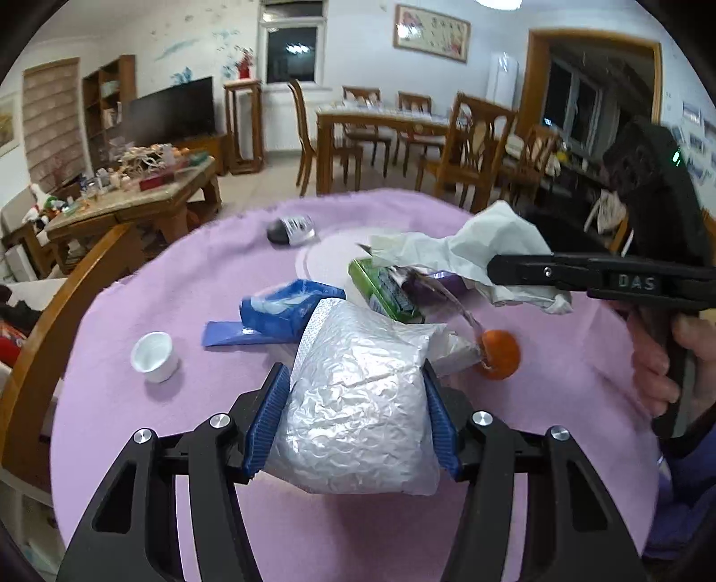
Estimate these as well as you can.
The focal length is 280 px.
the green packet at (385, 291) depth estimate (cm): 20.7
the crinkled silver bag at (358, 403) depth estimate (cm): 8.6
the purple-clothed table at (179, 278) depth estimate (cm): 23.3
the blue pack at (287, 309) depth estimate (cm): 16.0
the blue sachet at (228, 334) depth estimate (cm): 19.2
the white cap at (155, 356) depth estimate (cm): 16.7
